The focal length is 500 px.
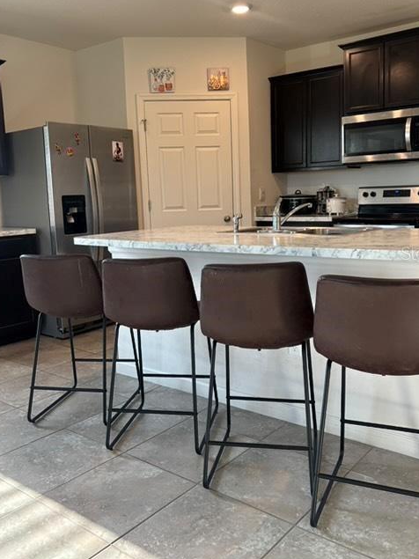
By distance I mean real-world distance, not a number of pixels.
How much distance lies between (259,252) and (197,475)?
99 centimetres

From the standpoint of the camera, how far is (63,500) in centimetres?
205

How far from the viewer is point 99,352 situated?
3837 millimetres

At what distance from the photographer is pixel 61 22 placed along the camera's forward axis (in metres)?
4.18

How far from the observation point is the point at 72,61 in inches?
200

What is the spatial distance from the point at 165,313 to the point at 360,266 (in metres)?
0.90

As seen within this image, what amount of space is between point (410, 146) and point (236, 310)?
305 cm

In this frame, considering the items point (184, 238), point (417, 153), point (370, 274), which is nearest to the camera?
point (370, 274)

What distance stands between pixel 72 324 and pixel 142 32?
2709 mm

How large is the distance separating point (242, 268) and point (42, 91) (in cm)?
388

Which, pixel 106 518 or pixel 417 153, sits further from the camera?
pixel 417 153

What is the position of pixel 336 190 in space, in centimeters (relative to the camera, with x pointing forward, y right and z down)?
(512, 133, -93)

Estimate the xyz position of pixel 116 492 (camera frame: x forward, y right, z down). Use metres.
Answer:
(2.08, -0.38, 0.86)

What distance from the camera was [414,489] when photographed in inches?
78.5

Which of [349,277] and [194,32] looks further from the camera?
[194,32]

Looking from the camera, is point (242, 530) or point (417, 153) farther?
point (417, 153)

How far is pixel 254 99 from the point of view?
4894 millimetres

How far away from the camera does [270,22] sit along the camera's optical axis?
428 cm

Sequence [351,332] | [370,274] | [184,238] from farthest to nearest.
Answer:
[184,238]
[370,274]
[351,332]

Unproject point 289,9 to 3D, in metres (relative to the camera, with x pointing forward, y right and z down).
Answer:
(3.98, 0.66, -2.23)

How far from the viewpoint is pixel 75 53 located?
5.06 metres

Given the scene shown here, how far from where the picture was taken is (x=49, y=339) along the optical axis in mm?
4331

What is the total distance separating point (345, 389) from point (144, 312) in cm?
100
